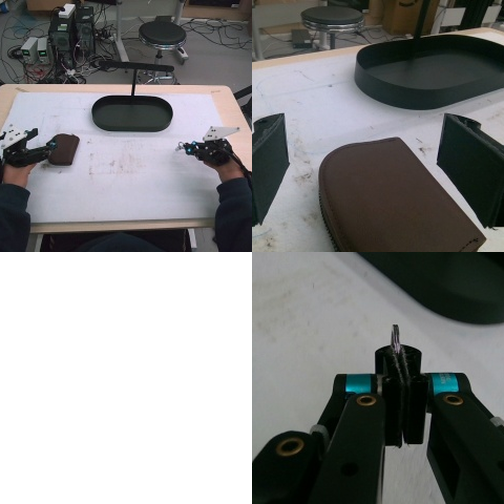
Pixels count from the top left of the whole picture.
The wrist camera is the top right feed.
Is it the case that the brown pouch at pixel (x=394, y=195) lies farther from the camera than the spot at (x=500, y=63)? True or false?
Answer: false
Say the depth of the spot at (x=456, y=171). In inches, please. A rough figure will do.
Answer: about 4 inches
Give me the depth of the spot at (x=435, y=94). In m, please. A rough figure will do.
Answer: about 0.29 metres
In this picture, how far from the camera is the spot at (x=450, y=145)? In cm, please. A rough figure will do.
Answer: about 11 centimetres
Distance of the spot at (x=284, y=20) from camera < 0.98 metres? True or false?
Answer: false
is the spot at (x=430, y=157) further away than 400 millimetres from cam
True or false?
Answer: false
